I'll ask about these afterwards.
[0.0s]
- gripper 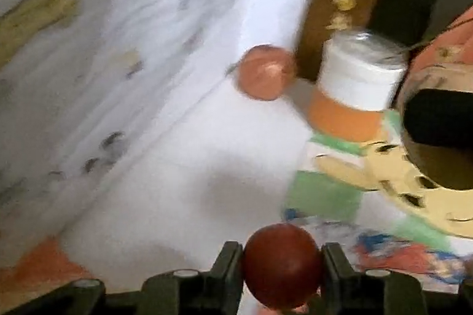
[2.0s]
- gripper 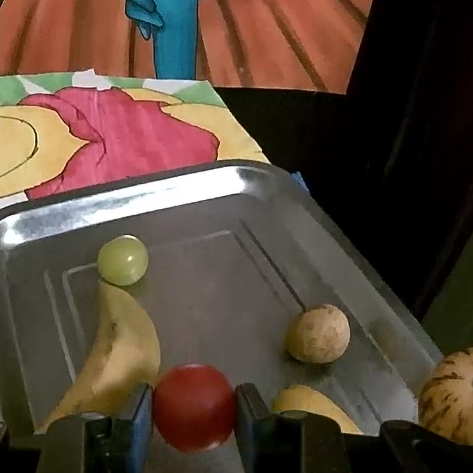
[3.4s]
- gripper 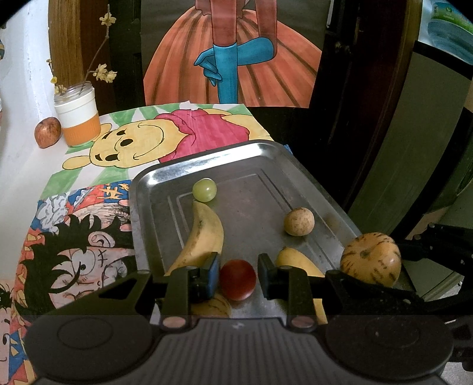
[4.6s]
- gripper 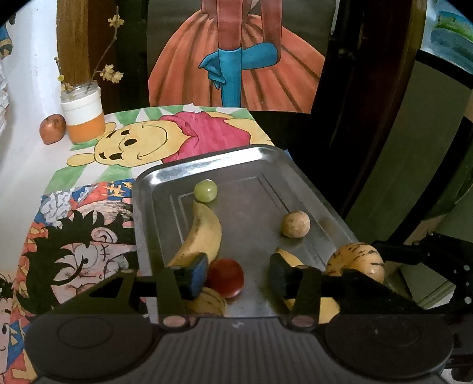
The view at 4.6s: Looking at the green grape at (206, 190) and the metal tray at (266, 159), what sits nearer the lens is the green grape.
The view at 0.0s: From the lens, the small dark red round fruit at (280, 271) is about 0.14 m away.
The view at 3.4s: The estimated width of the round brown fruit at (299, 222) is 0.03 m.
